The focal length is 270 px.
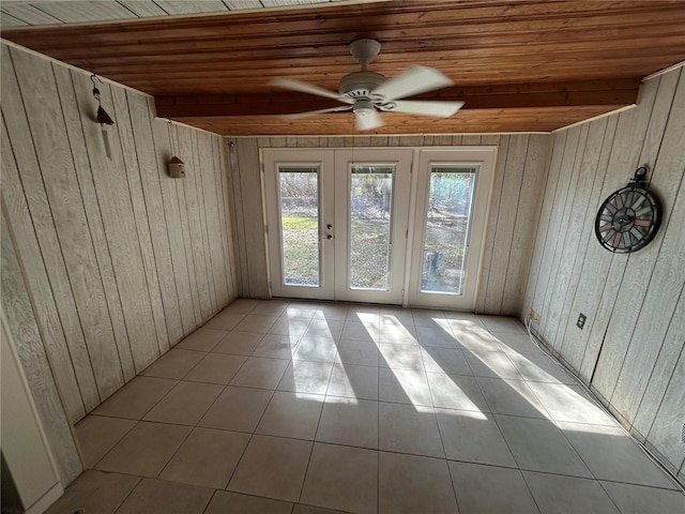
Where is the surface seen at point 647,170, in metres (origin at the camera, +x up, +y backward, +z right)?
(0.57, -1.77, 2.00)

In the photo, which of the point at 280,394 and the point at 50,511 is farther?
the point at 280,394

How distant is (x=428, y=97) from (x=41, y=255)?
8.94 ft

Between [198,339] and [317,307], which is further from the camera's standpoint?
[317,307]

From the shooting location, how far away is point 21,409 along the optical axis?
1.23 meters

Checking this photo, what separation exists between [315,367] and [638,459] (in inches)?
85.1

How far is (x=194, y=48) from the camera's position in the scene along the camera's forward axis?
4.89 feet

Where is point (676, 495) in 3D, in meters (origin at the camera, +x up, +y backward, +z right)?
(-1.25, -1.42, 1.76)

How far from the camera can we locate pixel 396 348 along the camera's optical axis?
8.86 ft

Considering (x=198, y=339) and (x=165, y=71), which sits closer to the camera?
(x=165, y=71)

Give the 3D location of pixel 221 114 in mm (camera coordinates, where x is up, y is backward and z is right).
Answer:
(1213, -2293, -1031)

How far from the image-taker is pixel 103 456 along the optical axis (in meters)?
1.59

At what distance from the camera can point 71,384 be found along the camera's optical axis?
5.81 feet

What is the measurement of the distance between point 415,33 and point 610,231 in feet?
6.49

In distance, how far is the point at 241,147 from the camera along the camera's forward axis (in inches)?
134

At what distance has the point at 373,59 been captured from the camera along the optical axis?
5.04 ft

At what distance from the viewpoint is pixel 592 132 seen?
90.0 inches

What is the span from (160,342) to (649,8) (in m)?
3.78

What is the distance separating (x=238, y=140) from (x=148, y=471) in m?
3.28

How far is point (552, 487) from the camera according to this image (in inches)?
57.1

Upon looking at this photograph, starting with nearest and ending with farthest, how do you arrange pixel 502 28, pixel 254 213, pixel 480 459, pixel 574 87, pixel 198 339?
pixel 502 28 → pixel 480 459 → pixel 574 87 → pixel 198 339 → pixel 254 213

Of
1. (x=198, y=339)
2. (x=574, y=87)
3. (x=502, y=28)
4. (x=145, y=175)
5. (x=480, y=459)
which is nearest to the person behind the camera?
(x=502, y=28)

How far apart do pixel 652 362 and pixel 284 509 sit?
2.29 metres
